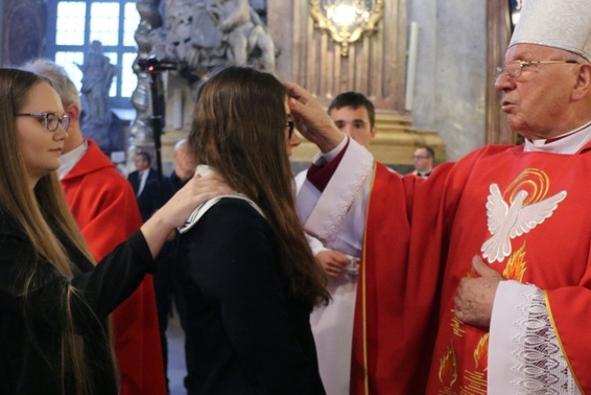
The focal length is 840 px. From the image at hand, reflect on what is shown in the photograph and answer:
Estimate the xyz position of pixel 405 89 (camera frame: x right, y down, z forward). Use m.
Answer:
(0.91, -0.89, 6.91)

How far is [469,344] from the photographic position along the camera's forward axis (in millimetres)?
2156

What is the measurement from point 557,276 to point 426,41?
523cm

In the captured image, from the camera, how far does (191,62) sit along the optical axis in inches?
274

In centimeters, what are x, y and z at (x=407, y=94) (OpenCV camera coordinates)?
(90, -82, 672)

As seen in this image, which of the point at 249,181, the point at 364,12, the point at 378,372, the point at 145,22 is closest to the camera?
the point at 249,181

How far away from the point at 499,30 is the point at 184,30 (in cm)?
263

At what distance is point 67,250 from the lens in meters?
2.20

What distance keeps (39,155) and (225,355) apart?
2.35 feet

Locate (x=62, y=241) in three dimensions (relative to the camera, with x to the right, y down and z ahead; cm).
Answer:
(-61, 12, 220)

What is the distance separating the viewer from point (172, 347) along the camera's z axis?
7059mm

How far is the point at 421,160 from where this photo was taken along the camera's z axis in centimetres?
636

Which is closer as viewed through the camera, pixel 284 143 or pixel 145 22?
pixel 284 143

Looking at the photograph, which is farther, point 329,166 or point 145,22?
point 145,22

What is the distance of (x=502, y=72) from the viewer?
2.23m

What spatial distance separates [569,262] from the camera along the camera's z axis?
1.99m

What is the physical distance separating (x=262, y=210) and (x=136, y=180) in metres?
6.30

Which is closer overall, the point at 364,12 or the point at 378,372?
the point at 378,372

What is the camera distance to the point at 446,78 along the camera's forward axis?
7.03 metres

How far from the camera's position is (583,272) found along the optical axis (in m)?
1.98

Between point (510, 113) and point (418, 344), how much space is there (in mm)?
688

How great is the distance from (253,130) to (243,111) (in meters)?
0.05

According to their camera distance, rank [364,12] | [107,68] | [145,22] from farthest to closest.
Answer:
[107,68] > [145,22] > [364,12]
